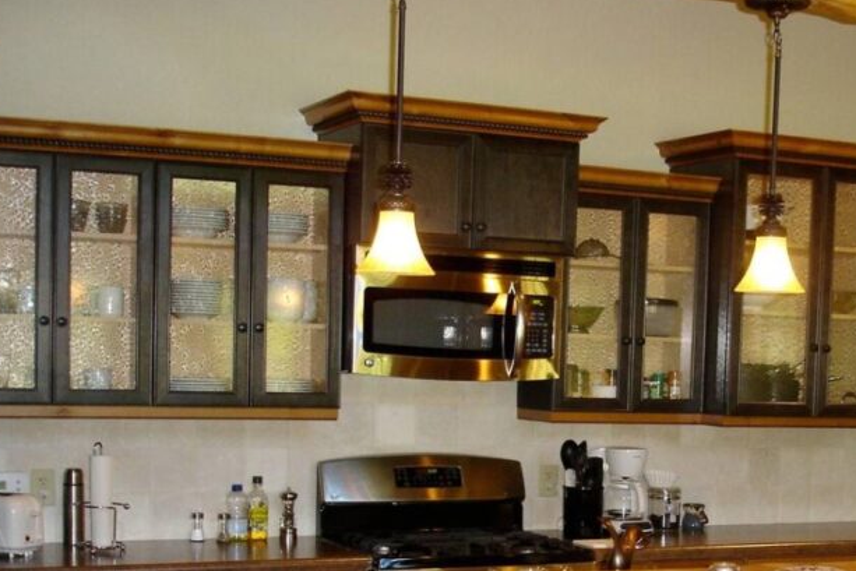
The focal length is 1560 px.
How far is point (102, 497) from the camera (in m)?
4.934
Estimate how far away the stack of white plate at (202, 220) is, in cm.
489.8
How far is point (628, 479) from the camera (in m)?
5.797
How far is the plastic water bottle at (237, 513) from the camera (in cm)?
524.2
